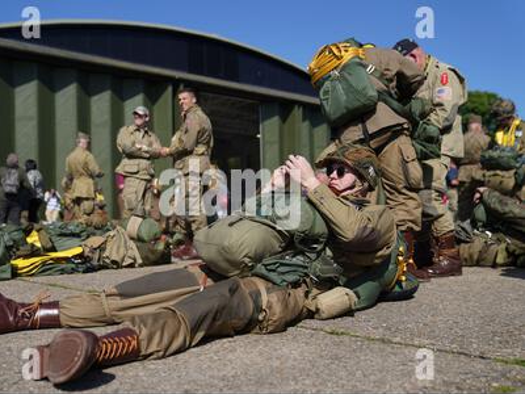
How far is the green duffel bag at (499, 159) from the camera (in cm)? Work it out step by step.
Opposite edges: (480, 158), (521, 159)
Actual size ≈ 39.1 cm
Size in the image = √((521 - 480)² + (159 - 158)²) = 41 px
Focal length ≈ 560 px
Distance = focal length × actual size / size in the image = 560 × 39.1 / 41 = 534.0 cm
